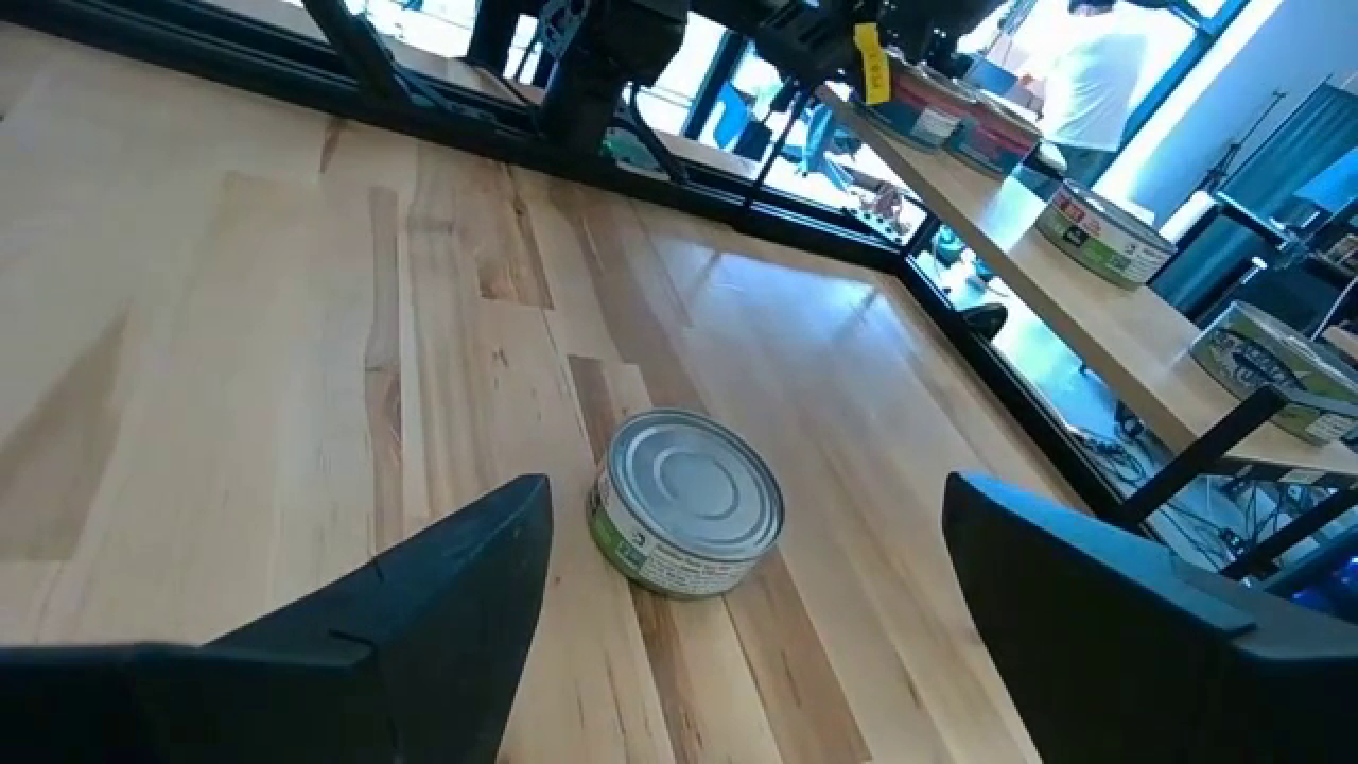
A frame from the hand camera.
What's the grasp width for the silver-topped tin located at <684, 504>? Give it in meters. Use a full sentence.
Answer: From the image, the width of the silver-topped tin located at <684, 504> is estimated at 0.081 meters.
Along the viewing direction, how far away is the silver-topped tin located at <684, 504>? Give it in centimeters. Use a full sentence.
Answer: The distance between the lens and the silver-topped tin located at <684, 504> is 29.1 centimeters.
